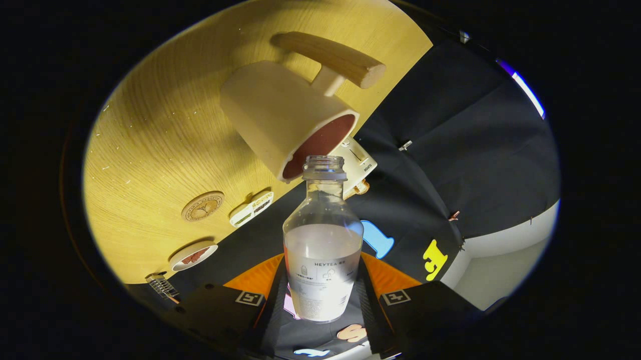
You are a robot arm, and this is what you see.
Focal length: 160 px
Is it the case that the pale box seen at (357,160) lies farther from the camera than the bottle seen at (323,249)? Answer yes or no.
Yes
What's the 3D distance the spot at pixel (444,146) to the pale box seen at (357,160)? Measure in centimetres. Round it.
~87cm
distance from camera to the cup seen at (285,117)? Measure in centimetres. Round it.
~8cm
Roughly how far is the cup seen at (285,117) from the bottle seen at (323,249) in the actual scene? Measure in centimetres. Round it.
~9cm
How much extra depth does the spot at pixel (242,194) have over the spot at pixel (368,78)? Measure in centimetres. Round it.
~27cm
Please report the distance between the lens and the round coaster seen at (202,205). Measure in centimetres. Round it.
~22cm
